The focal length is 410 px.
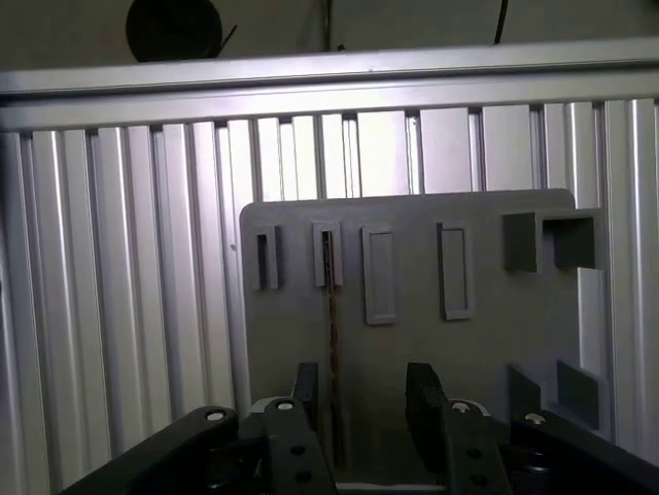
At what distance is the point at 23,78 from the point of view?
243mm

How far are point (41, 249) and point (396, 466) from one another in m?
0.259

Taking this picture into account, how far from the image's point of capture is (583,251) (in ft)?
0.736

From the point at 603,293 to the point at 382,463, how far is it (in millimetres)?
178

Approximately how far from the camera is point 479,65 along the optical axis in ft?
0.821

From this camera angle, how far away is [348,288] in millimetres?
245

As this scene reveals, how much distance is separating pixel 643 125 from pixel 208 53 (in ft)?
3.215

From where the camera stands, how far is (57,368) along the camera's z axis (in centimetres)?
25.2

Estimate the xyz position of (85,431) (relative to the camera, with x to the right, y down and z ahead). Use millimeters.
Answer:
(-154, 113, 254)

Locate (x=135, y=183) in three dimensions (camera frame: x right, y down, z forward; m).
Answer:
(-0.120, -0.042, 0.250)

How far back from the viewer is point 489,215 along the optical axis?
247mm

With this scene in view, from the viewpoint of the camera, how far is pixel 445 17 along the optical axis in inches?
40.09

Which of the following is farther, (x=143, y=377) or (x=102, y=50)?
(x=102, y=50)

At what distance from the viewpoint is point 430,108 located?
0.830 ft

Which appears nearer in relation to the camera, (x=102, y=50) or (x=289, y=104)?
(x=289, y=104)

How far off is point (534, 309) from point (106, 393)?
273 mm

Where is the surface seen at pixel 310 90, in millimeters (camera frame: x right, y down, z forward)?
(-12, -100, 251)

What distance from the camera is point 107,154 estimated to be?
0.815ft

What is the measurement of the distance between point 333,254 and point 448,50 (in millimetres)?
147

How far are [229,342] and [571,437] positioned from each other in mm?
199

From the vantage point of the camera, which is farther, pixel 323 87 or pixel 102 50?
pixel 102 50
